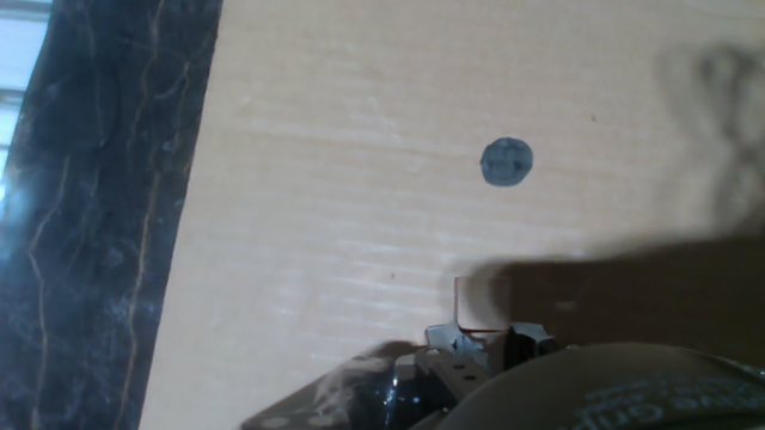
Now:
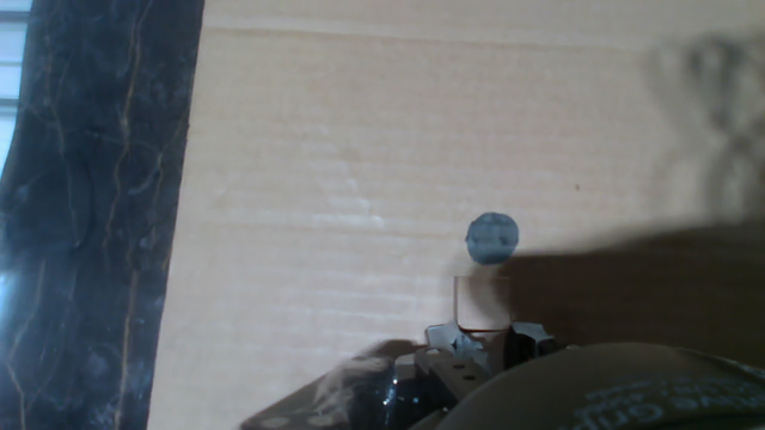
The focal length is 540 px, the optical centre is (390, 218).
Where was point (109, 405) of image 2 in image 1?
[124, 298]
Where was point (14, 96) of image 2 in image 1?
[48, 1]
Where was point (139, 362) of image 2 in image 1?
[156, 259]
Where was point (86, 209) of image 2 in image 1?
[113, 111]
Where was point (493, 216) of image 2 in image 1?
[508, 141]
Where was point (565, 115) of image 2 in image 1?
[587, 48]
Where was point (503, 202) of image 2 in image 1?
[520, 129]
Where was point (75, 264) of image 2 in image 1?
[99, 162]
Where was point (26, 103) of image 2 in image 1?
[60, 6]
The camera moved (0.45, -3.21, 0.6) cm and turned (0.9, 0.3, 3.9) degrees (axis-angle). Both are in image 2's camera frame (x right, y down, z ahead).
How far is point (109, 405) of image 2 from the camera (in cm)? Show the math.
Same point in image 1: (124, 298)
Lens distortion: small
With the camera's turn undone = (124, 298) rotated by (-0.9, -0.3, -3.9) degrees = (126, 325)
Shift in y = 325 - 405 = -80 px
Pixels from centre = 325 - 218 = 107 px
Depth = (focal length * move down - pixels from centre * move ahead) / shift = (540 * (-3.21) - 107 * 0.6) / (-80) = (-1733.4 - 64.2) / (-80) = -1797.6 / (-80) = 22.5 cm
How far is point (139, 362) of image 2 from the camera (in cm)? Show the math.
Same point in image 1: (156, 259)
Lens distortion: small
With the camera's turn undone = (156, 259) rotated by (-0.9, -0.3, -3.9) degrees = (156, 284)
Shift in y = 284 - 362 = -78 px
Pixels from centre = 284 - 218 = 66 px
Depth = (focal length * move down - pixels from centre * move ahead) / shift = (540 * (-3.21) - 66 * 0.6) / (-78) = (-1733.4 - 39.6) / (-78) = -1773 / (-78) = 22.7 cm
